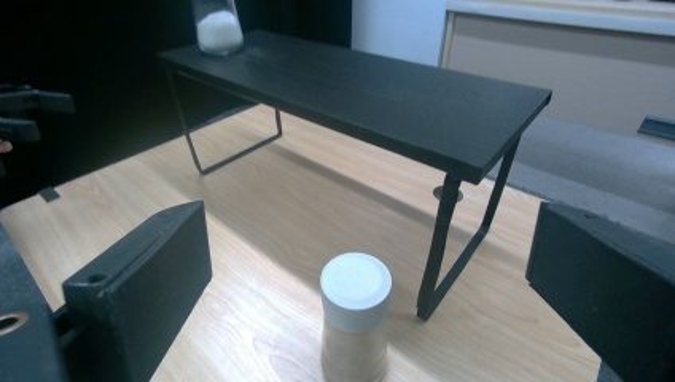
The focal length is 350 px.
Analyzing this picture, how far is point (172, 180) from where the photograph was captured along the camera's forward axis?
30.41 inches

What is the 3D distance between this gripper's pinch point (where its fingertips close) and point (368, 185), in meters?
0.636

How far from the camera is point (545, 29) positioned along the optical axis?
147.0cm

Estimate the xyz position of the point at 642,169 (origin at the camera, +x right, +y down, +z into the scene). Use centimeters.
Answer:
(162.4, -11.4, 182.8)

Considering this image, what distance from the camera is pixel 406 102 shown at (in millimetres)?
429

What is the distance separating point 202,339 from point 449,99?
45.2cm

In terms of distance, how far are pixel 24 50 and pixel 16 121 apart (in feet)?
2.434

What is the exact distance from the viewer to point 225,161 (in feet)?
2.712

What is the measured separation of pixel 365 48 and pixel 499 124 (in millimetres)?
1961

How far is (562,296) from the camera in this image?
9.0 centimetres

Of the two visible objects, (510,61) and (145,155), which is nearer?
(145,155)

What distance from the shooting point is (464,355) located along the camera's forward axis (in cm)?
43.7

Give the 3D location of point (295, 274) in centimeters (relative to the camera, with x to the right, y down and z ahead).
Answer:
(-6.7, 13.3, 55.2)

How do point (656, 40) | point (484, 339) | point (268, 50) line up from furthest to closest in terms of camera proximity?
point (656, 40)
point (268, 50)
point (484, 339)

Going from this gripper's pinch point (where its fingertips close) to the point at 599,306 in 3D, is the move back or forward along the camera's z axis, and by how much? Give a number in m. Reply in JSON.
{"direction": "back", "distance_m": 0.034}

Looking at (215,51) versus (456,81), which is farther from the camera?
(215,51)

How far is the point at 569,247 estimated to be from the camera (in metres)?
0.085

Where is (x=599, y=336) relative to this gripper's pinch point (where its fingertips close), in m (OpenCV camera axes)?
(0.052, 0.027, -0.033)

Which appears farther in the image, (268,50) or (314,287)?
(268,50)

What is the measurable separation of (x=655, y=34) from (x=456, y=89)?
135.6 centimetres

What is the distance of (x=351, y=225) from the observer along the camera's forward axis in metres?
0.643

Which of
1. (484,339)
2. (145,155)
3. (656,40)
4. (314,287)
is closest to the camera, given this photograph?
(484,339)

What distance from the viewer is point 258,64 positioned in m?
0.568

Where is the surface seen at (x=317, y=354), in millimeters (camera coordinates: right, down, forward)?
(-25, 211, 445)

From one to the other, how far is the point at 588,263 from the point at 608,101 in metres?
1.781

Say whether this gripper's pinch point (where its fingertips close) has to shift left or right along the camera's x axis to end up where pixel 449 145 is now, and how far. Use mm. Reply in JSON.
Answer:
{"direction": "right", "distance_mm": 103}

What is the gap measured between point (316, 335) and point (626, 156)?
223.5cm
